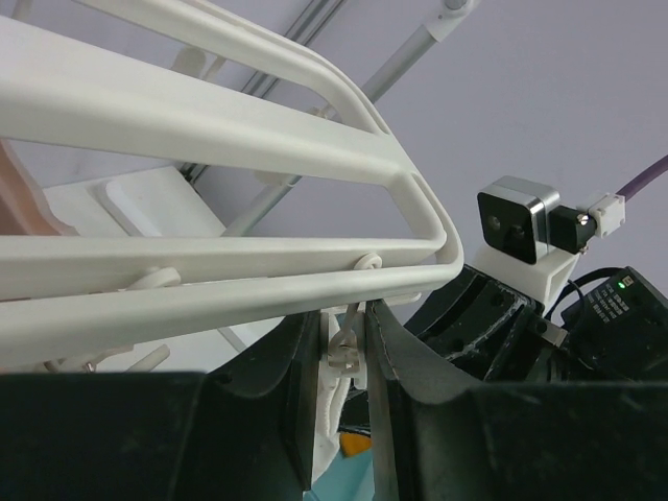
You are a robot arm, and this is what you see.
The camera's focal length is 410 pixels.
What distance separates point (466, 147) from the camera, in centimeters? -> About 63.9 centimeters.
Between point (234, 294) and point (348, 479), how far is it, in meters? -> The distance is about 0.615 meters.
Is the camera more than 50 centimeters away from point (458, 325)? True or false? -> False.
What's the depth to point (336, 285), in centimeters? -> Looks like 11.3 centimeters.
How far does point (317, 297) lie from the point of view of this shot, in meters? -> Point (317, 297) sits about 0.111 meters away.
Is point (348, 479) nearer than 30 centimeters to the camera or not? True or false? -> False.
